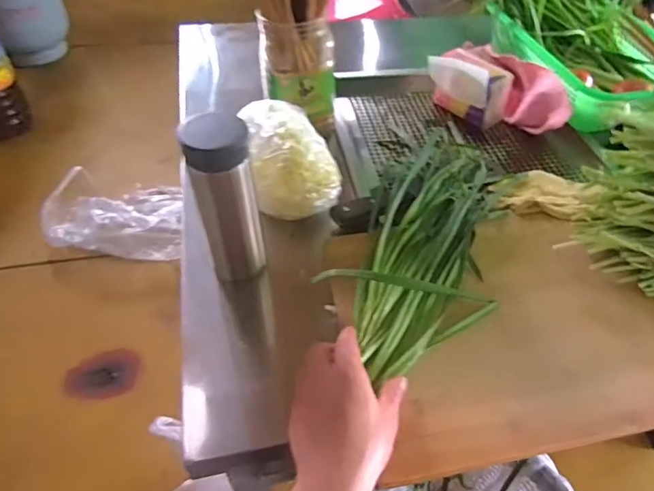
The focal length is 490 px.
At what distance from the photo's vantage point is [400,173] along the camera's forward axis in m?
0.70

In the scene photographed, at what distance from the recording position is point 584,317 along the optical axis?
1.747 ft

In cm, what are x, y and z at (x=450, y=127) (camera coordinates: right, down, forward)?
(22.1, -21.1, 86.2)

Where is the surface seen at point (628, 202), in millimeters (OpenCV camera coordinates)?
(352, -50, 540)

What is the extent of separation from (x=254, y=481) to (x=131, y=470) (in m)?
0.85

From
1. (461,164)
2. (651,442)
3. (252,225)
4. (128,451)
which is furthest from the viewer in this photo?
(128,451)

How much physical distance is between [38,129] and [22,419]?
992 millimetres

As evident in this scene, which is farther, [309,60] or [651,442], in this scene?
[651,442]

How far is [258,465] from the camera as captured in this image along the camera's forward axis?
58.2 centimetres

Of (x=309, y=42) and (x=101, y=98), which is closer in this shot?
(x=309, y=42)

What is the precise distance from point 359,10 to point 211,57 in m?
0.57

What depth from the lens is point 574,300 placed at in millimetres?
546

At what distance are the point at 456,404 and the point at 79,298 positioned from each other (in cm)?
115.3

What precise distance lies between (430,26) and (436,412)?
1023 mm

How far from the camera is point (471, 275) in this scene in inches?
22.57

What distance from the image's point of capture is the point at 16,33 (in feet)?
6.27

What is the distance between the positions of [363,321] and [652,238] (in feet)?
1.19

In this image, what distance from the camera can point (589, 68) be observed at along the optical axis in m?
0.86

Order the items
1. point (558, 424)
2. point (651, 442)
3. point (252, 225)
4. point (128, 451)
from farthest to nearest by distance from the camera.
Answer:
point (128, 451) > point (651, 442) > point (252, 225) > point (558, 424)

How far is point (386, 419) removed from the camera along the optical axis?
0.41 metres

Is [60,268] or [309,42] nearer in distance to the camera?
[309,42]

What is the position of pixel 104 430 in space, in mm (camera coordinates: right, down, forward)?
(-541, 455, 1284)

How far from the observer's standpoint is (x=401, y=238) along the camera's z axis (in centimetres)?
60.0
